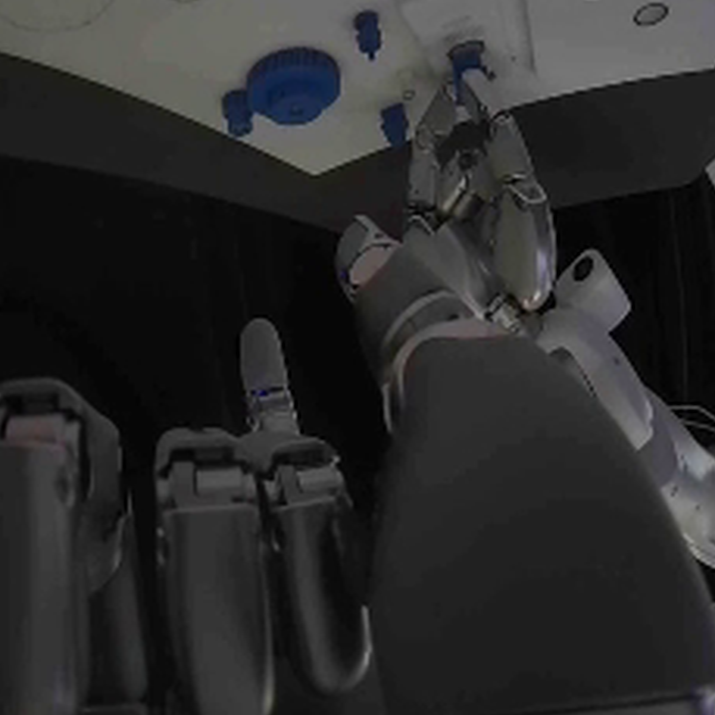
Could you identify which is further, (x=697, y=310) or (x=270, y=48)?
(x=697, y=310)

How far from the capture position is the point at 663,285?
1127 millimetres

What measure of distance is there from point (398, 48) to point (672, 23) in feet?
0.601

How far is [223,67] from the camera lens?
0.746 ft

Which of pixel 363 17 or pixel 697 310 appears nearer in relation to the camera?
pixel 363 17

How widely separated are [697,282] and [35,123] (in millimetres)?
1591

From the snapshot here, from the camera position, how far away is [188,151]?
0.322 m

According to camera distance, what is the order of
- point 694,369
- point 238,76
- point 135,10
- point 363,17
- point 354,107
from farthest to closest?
point 694,369 → point 354,107 → point 238,76 → point 363,17 → point 135,10

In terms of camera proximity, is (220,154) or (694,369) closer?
(220,154)

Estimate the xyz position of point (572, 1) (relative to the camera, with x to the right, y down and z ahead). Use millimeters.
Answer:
(119, -164, 187)

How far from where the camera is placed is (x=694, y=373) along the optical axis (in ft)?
3.574

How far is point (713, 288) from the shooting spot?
1074 millimetres

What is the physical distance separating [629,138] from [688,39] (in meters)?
0.212

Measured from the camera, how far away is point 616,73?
0.264m

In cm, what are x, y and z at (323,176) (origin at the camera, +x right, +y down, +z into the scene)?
(-3.8, -15.8, 44.1)

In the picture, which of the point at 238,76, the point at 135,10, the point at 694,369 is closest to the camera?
the point at 135,10

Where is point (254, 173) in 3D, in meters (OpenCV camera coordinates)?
(-0.103, -0.148, 0.399)

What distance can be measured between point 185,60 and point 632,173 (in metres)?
0.584

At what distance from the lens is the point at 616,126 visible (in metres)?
0.369

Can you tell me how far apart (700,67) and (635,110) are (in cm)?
9.6

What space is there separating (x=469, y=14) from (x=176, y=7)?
15.6 cm

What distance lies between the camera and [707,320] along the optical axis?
1.080 metres

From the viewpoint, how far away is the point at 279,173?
0.411 metres
